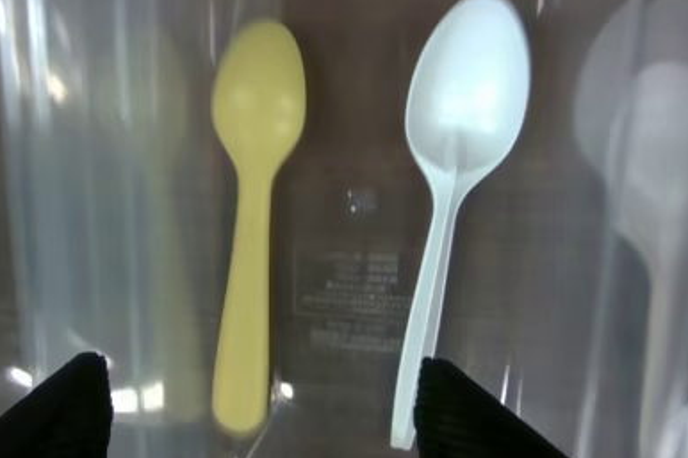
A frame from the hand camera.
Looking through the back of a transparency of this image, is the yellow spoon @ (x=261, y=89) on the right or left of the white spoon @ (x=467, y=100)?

Right

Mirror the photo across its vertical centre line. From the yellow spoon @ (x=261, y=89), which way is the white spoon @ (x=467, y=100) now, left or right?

Left

